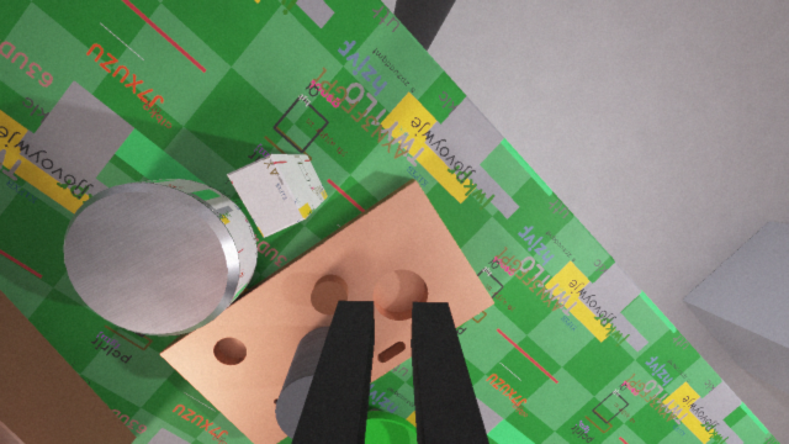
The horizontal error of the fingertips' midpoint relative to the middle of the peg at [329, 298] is 3.8 centimetres.
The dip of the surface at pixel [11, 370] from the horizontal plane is 90 degrees.
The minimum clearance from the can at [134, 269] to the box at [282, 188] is 3.1 centimetres.
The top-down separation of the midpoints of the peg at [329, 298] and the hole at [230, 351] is 7.6 centimetres.
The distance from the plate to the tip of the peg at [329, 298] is 1.0 centimetres.
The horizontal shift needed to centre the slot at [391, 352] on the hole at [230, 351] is 10.3 centimetres.
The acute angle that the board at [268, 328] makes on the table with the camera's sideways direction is 34 degrees.
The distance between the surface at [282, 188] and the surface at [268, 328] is 11.3 centimetres.
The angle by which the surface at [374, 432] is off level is 0 degrees.
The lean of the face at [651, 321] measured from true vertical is 90 degrees.
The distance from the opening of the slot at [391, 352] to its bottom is 1.1 centimetres.
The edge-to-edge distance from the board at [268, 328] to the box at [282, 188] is 2.1 centimetres.
